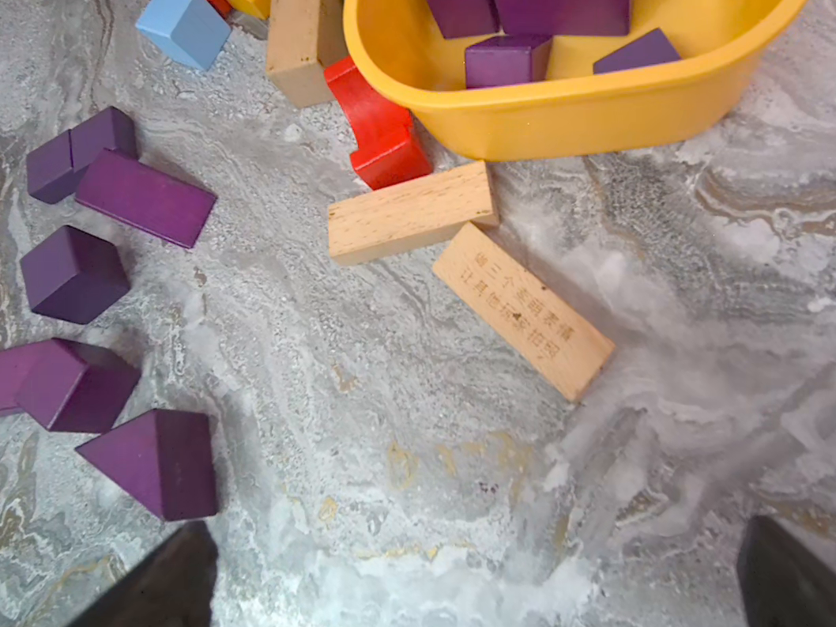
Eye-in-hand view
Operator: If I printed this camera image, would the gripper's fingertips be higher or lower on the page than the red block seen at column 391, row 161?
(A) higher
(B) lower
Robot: (B)
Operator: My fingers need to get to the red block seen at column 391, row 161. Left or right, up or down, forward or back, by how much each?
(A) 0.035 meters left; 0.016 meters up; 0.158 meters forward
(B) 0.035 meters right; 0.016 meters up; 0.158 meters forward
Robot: (A)
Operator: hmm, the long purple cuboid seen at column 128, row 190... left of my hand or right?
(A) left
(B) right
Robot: (A)
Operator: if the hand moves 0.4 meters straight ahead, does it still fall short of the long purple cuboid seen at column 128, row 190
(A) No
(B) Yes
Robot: (A)
